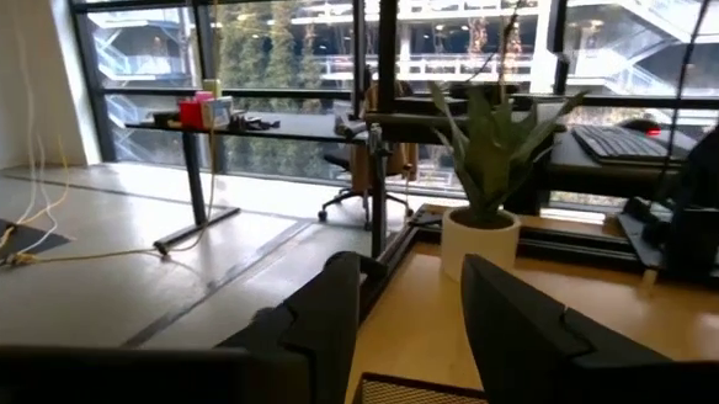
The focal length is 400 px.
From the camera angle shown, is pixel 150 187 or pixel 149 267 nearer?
pixel 149 267

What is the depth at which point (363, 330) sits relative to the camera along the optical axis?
406mm

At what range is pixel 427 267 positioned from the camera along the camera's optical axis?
53.0 cm

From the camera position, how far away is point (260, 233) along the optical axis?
271.0 cm

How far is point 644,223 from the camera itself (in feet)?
1.96

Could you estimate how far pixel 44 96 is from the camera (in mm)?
3717

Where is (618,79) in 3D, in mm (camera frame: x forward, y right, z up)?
(2721, 1816, 858)

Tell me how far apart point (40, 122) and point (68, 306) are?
274.0 centimetres

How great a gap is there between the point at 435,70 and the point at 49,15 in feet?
11.44

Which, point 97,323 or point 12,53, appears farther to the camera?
point 12,53

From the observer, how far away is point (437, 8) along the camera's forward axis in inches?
114.07

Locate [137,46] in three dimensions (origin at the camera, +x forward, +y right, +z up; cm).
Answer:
(369.5, -205.0, 143.7)

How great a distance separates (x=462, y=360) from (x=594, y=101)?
3024mm

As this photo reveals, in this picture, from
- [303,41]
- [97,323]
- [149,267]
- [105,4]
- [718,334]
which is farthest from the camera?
[105,4]

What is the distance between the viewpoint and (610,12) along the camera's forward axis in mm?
2639

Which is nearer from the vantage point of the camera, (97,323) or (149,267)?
(97,323)

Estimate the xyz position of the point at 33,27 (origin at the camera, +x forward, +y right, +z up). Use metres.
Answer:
(3.549, -2.869, 1.536)

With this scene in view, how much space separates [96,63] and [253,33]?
5.859ft

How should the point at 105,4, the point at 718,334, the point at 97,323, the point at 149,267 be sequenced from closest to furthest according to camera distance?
the point at 718,334 < the point at 97,323 < the point at 149,267 < the point at 105,4

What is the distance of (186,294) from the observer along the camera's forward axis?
2007 millimetres

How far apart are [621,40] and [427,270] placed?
9.781 feet

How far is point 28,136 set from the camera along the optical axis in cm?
371.4

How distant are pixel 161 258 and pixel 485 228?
230.7 centimetres
